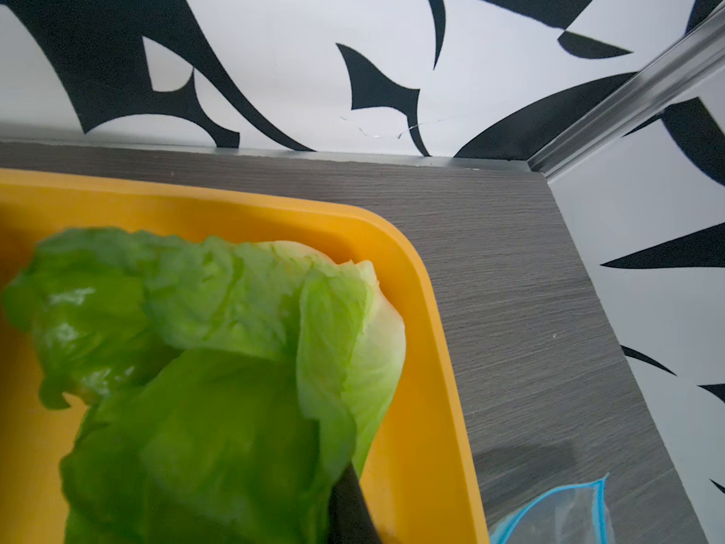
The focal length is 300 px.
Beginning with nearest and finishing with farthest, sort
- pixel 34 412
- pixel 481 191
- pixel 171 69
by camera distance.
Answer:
pixel 34 412
pixel 171 69
pixel 481 191

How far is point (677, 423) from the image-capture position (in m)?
0.39

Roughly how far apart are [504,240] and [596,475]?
207mm

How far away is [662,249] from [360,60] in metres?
0.40

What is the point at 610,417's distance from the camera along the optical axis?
31.6 cm

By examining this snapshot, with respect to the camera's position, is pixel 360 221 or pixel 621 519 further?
pixel 621 519

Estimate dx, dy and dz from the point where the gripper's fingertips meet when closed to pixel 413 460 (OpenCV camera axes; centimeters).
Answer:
(4.1, 5.3, 9.2)

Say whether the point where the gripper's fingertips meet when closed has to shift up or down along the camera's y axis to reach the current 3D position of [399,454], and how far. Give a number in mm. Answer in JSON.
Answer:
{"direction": "down", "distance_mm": 56}

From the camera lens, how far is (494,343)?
29.2cm

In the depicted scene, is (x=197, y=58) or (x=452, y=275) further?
(x=452, y=275)

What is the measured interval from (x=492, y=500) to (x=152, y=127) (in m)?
0.37

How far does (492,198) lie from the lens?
14.61 inches

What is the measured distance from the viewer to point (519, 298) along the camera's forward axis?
0.33 metres

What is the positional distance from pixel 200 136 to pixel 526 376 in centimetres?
34.6

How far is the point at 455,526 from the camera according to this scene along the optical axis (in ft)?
0.52

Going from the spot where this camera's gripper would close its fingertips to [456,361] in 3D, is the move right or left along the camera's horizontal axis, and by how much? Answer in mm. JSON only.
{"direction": "right", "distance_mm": 89}

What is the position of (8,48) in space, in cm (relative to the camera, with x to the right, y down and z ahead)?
(-20.4, -12.1, 15.1)

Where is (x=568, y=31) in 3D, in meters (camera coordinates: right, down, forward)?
(0.164, -0.181, 0.273)

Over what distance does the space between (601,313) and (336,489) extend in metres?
0.40

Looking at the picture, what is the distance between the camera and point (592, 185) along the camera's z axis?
17.53 inches

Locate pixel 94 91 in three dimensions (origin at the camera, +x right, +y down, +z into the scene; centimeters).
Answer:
(-18.3, -11.5, 18.6)

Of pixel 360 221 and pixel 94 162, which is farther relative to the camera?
pixel 94 162

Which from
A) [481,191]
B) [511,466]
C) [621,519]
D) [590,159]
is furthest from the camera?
[590,159]

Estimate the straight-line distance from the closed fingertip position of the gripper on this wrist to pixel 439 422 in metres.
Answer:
0.10

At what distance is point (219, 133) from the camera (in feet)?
0.81

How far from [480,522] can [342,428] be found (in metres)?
0.12

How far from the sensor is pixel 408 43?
235 mm
